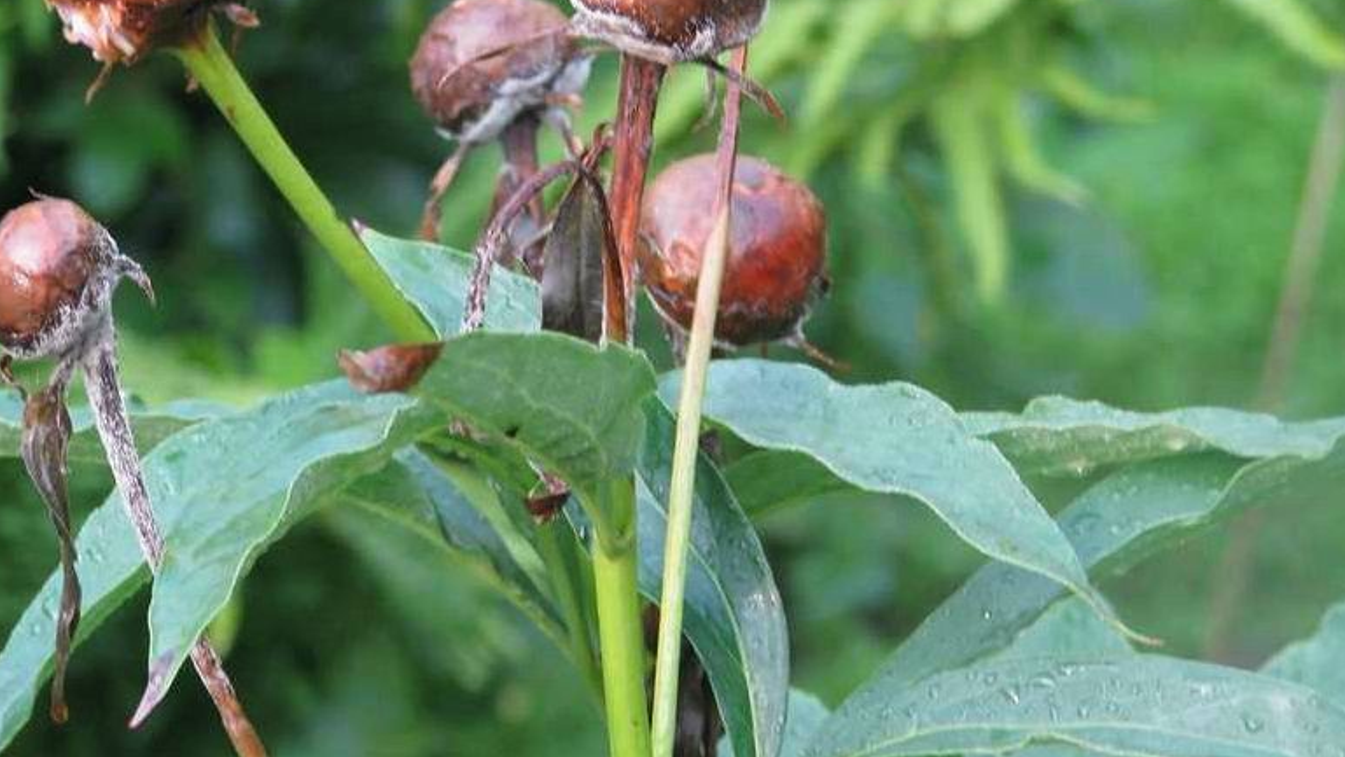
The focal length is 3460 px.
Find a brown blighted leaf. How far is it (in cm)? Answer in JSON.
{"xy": [60, 511], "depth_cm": 46.6}
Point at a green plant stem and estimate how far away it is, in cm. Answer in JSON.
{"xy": [689, 455], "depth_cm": 45.9}
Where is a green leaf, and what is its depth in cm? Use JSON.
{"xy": [121, 555], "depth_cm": 49.2}
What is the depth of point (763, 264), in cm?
51.2
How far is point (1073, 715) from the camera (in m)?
0.486
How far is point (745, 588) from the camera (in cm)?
50.5
